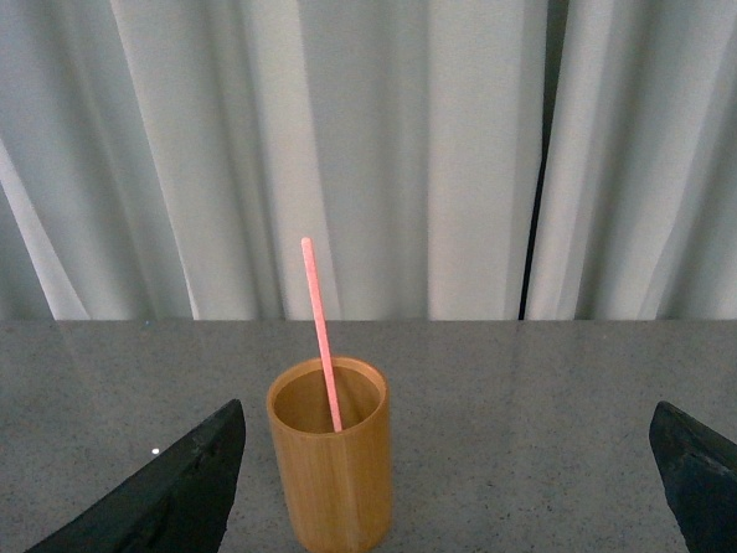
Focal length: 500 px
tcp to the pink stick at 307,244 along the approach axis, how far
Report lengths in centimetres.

24.8 centimetres.

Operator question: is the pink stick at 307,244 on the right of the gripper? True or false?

False.

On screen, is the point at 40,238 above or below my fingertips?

Above.

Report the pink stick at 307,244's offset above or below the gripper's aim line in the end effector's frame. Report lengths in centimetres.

6.9 centimetres down.

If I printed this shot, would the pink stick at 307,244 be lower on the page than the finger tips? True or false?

False.

